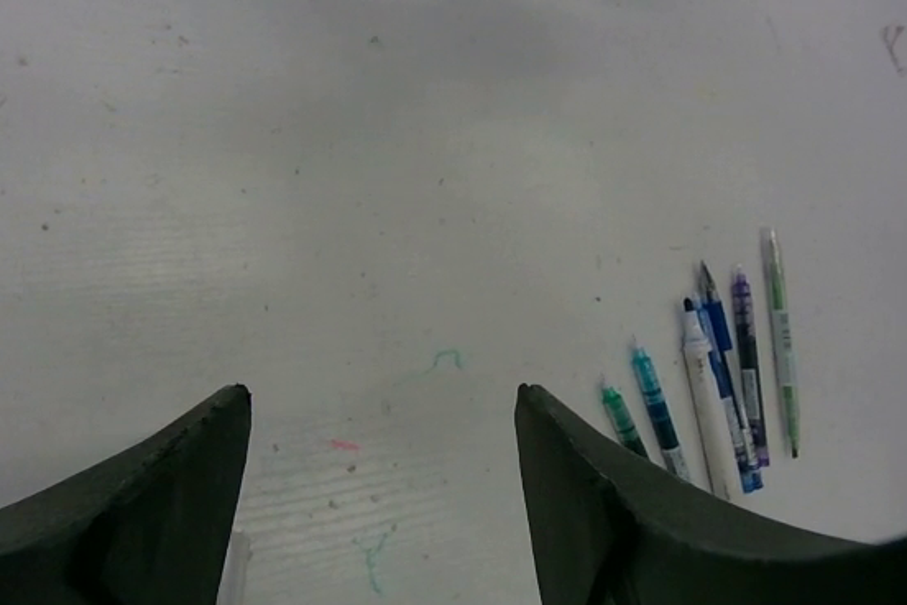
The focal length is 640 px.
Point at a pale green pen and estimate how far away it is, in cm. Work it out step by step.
Position in the image: (773, 257)
Endpoints: (770, 228), (795, 457)
Apparent span = sqrt((795 - 770)^2 + (457 - 228)^2) = 230 px
True span: about 14.6 cm
Depth = focal length * true span / apparent span = 640 * 14.6 / 230 = 40.6 cm
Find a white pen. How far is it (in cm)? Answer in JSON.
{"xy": [722, 471], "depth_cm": 35.8}
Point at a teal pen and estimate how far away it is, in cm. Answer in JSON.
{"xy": [659, 416], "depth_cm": 34.2}
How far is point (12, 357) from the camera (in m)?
0.209
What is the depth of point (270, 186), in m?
0.258
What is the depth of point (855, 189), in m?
0.480
